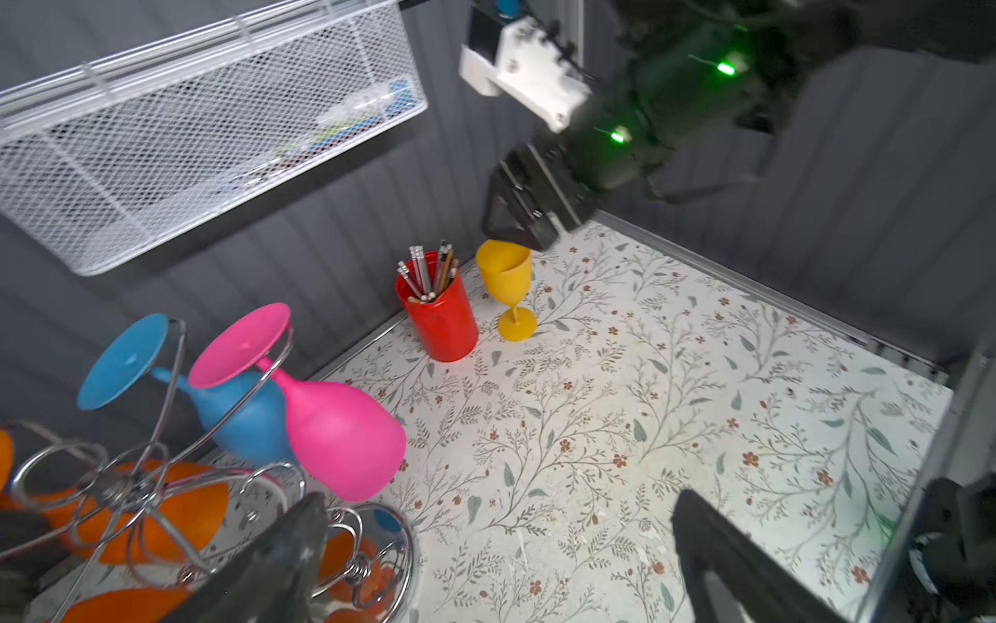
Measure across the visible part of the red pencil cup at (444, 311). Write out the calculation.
True size ≈ 9.5 cm
Opposite edges: (413, 322), (469, 304)
Size in the image = √((469 − 413)² + (322 − 304)²) = 59 px
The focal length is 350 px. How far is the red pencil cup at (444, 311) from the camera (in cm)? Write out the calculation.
Distance = focal length × true size / size in the image = 350 × 9.5 / 59 = 56.4 cm
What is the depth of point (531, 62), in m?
0.238
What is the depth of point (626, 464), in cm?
47.7
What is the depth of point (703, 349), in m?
0.560
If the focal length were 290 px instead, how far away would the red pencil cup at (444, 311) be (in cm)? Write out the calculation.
Distance = focal length × true size / size in the image = 290 × 9.5 / 59 = 46.7 cm
